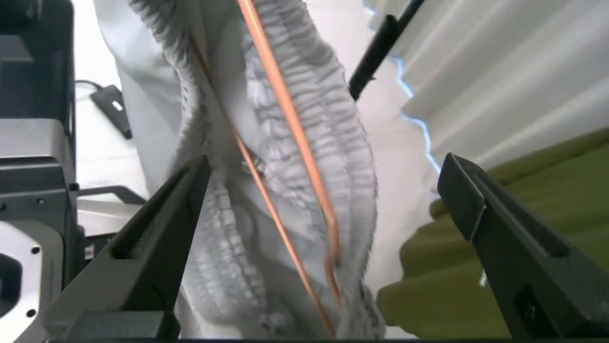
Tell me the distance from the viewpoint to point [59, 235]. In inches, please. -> 13.3 in.
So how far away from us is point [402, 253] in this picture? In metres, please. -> 0.755 m.
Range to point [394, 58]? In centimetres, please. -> 163.2 cm.
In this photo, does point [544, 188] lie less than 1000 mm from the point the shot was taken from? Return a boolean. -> True
